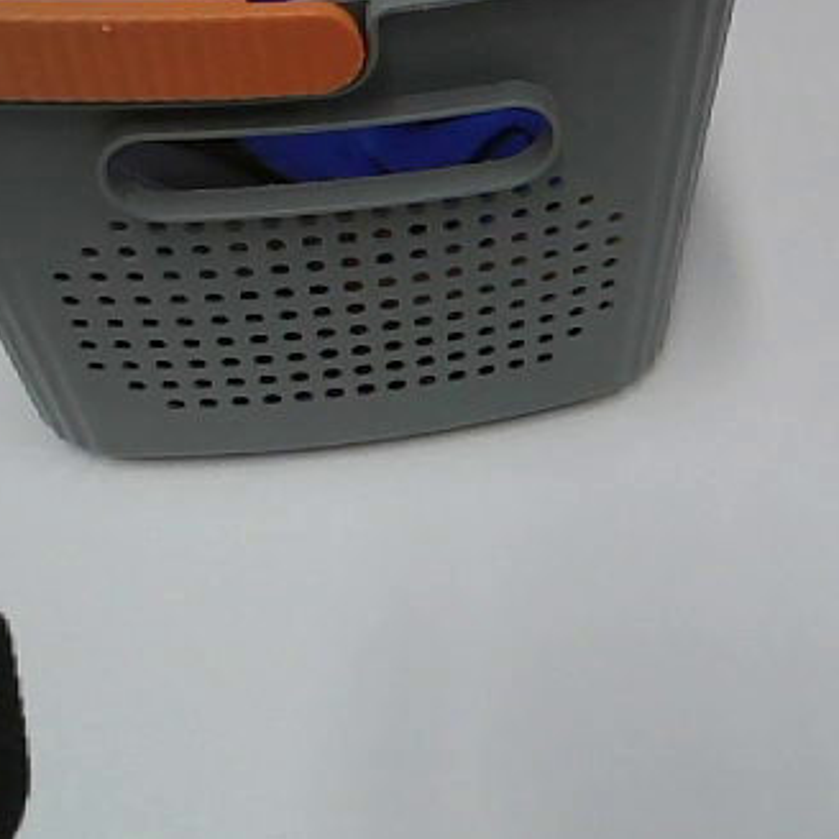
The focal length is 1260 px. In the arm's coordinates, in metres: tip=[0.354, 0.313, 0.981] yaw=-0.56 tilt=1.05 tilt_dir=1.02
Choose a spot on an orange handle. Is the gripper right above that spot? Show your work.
Orange handle: at (49, 52)
Going straight down, the gripper lands: below the image
Gap right in the image ≈ -0.110 m
Gap up in the image ≈ 0.193 m
Image right, in the arm's axes = (cos(yaw), sin(yaw)) = (cos(-0.56), sin(-0.56)) = (0.847, -0.531)
Image up, in the arm's axes = (-sin(yaw), cos(yaw)) = (0.531, 0.847)
Move = gap right × image right + gap up × image up = -0.110 × (0.847, -0.531) + 0.193 × (0.531, 0.847) = (0.009, 0.222) m
New position = tip + move = (0.354, 0.313) + (0.009, 0.222) = (0.363, 0.535) m
Distance to move = √(0.009² + 0.222²) = 0.222 m
Lined up (within 0.02 m)? 0.222 ≥ 0.02, so no
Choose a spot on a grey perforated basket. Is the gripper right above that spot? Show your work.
Grey perforated basket: at (356, 308)
Going straight down, the gripper lands: below the image
Gap right in the image ≈ -0.052 m
Gap up in the image ≈ 0.212 m
Image right, in the arm's axes = (cos(yaw), sin(yaw)) = (cos(-0.56), sin(-0.56)) = (0.847, -0.531)
Image up, in the arm's axes = (-sin(yaw), cos(yaw)) = (0.531, 0.847)
Move = gap right × image right + gap up × image up = -0.052 × (0.847, -0.531) + 0.212 × (0.531, 0.847) = (0.069, 0.207) m
New position = tip + move = (0.354, 0.313) + (0.069, 0.207) = (0.423, 0.520) m
Distance to move = √(0.069² + 0.207²) = 0.218 m
Lined up (within 0.02 m)? 0.218 ≥ 0.02, so no
